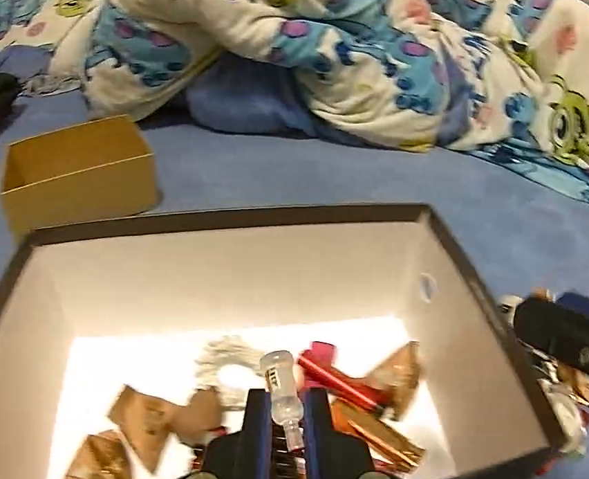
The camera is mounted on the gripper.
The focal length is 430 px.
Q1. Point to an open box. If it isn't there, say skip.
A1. 472,282

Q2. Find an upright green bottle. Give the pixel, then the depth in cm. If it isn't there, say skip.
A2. skip

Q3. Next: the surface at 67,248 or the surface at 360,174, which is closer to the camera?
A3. surface at 67,248

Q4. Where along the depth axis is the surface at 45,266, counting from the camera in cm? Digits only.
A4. 29.0

